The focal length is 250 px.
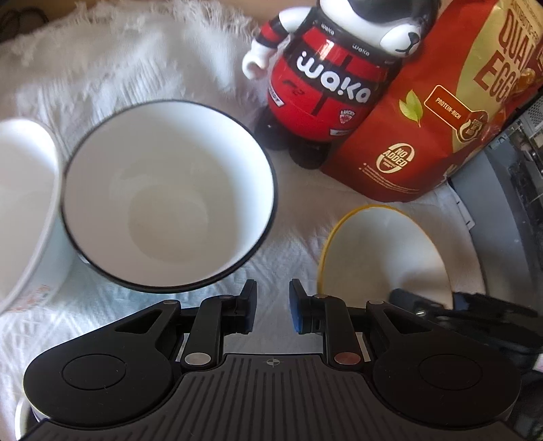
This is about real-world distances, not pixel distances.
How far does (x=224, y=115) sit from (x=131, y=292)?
14.9 centimetres

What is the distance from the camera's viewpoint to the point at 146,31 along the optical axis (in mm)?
175

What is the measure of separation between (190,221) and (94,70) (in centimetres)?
19.3

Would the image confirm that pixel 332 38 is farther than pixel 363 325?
Yes

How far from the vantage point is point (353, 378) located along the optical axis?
0.052m

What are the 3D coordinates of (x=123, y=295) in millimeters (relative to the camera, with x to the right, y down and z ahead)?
(-112, 54, 162)

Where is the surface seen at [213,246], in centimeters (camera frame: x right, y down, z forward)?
(-4.8, 1.8, 20.3)

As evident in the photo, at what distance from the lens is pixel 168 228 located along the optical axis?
7.70 inches

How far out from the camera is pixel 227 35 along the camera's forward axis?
209 millimetres

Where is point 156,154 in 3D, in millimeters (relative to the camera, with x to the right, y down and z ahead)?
(-91, -54, 179)

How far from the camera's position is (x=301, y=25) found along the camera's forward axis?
0.502 feet

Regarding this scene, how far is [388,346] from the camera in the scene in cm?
6.4

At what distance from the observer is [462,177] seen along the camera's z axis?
32.8 centimetres

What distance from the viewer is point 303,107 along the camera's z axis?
0.640 feet

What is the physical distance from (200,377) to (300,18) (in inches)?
8.84

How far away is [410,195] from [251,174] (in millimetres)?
222

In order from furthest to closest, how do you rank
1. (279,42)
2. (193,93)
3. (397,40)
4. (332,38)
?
(193,93), (279,42), (332,38), (397,40)

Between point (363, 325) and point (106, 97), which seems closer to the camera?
point (363, 325)

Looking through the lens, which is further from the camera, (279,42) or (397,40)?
(279,42)

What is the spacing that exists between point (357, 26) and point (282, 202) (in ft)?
0.559

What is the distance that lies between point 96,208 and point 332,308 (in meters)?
0.147

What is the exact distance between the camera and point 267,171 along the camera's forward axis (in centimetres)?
16.9

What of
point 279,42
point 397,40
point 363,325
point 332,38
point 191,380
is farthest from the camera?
point 279,42
